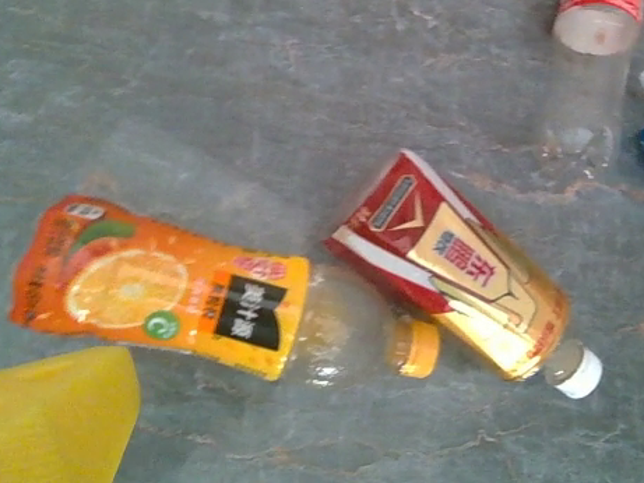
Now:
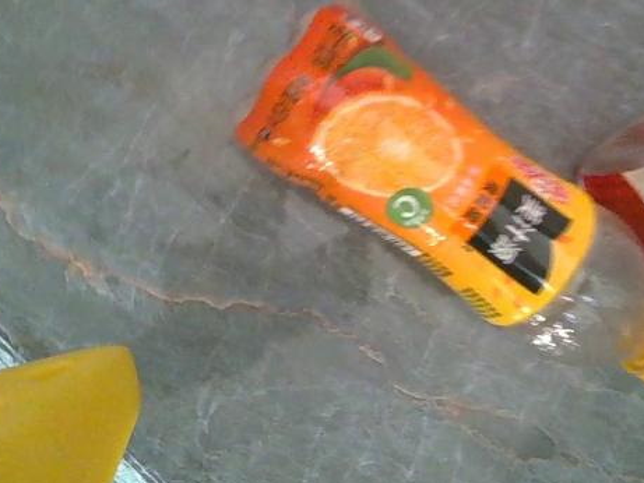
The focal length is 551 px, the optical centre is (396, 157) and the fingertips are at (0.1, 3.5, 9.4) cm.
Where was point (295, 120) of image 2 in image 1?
[47, 298]
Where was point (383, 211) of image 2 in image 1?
[144, 334]
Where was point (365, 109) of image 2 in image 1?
[96, 273]
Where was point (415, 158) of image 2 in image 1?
[149, 290]
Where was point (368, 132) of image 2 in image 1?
[105, 287]
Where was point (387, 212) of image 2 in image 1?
[147, 334]
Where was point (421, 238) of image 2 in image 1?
[182, 341]
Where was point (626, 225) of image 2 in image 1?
[351, 269]
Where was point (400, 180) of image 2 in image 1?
[144, 310]
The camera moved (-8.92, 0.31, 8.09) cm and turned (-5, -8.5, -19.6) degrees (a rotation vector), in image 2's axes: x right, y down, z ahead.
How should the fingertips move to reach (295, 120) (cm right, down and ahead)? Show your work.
Match in image 1: (47, 298)
Lens distortion: small
Corrected for the turn = (47, 298) rotated by (5, 8.5, 19.6) degrees = (137, 139)
Disparity in x = 137 - 295 = -158 px
Pixels from centre = 137 - 396 = -259 px
Depth = (focal length * move right - pixels from centre * move ahead) / disparity = (551 * (-8.92) - (-259) * 8.09) / (-158) = (-4914.92 - (-2095.31)) / (-158) = -2819.61 / (-158) = 17.8 cm
Right of the camera = (x - centre x) * depth / focal length = (295 - 396) * 17.8 / 551 = -3.3 cm
Down from the camera = (y - centre y) * depth / focal length = (120 - 157) * 17.8 / 551 = -1.2 cm
Offset = (right, down, depth) - fingertips = (-3.3, -1.2, 17.8) - (0.1, 3.5, 9.4) = (-3.4, -4.7, 8.4) cm
Would closing now pinch that exact spot? no
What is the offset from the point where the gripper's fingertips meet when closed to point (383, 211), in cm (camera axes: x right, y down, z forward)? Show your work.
Match in image 1: (144, 334)
Lens distortion: small
Corrected for the turn = (144, 334) rotated by (5, 8.5, 19.6) degrees = (206, 201)
Disparity in x = 206 - 383 = -177 px
Pixels from centre = 206 - 396 = -190 px
Depth = (focal length * move right - pixels from centre * move ahead) / disparity = (551 * (-8.92) - (-190) * 8.09) / (-177) = (-4914.92 - (-1537.1)) / (-177) = -3377.82 / (-177) = 19.1 cm
Right of the camera = (x - centre x) * depth / focal length = (383 - 396) * 19.1 / 551 = -0.5 cm
Down from the camera = (y - centre y) * depth / focal length = (211 - 157) * 19.1 / 551 = 1.9 cm
Offset = (right, down, depth) - fingertips = (-0.5, 1.9, 19.1) - (0.1, 3.5, 9.4) = (-0.6, -1.6, 9.7) cm
Would closing now pinch that exact spot? no
